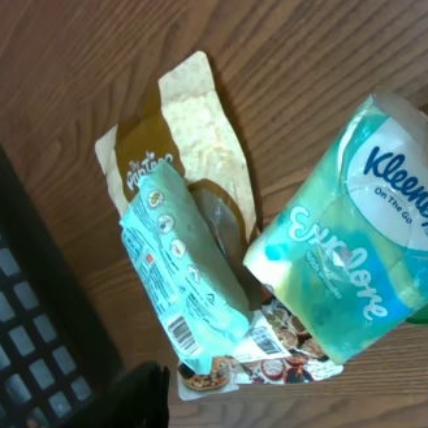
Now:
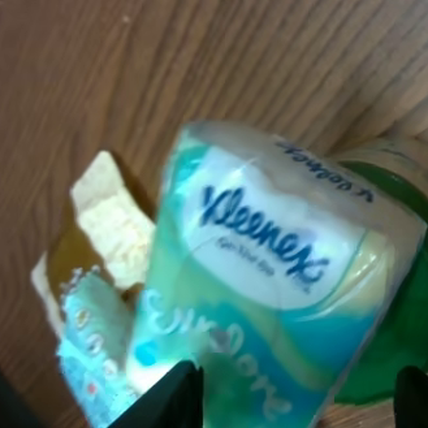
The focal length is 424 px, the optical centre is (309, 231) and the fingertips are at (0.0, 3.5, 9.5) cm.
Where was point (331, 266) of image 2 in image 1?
out of view
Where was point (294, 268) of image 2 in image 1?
out of view
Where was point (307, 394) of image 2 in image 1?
[401, 308]
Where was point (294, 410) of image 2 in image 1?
[387, 316]
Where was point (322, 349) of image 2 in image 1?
[425, 281]
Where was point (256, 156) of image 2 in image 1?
[416, 132]
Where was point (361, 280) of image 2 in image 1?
out of view
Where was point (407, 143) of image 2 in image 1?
out of view
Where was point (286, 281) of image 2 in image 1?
[419, 230]
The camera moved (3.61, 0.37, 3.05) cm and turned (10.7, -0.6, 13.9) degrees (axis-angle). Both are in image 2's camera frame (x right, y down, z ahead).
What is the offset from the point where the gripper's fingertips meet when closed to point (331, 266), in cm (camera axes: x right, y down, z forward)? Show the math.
Same point in image 1: out of view, so can't triangulate
Depth by eye ≈ 7.7 cm
Right of the camera = (x − centre x) × depth ÷ focal length = (331 − 309) × 7.7 ÷ 424 = 0.4 cm
Down from the camera = (y − centre y) × depth ÷ focal length = (266 − 231) × 7.7 ÷ 424 = 0.6 cm
Offset = (right, down, depth) − fingertips = (0.4, 0.6, 7.7) − (0.0, 3.5, 9.5) = (0.4, -2.9, -1.8) cm
Would the fingertips close on that exact spot? no
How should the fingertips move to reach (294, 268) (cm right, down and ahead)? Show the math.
Same point in image 1: out of view, so can't triangulate
Depth by eye ≈ 7.9 cm
Right of the camera = (x − centre x) × depth ÷ focal length = (294 − 309) × 7.9 ÷ 424 = -0.3 cm
Down from the camera = (y − centre y) × depth ÷ focal length = (268 − 231) × 7.9 ÷ 424 = 0.7 cm
Offset = (right, down, depth) − fingertips = (-0.3, 0.7, 7.9) − (0.0, 3.5, 9.5) = (-0.3, -2.8, -1.6) cm
Would the fingertips close on that exact spot? no
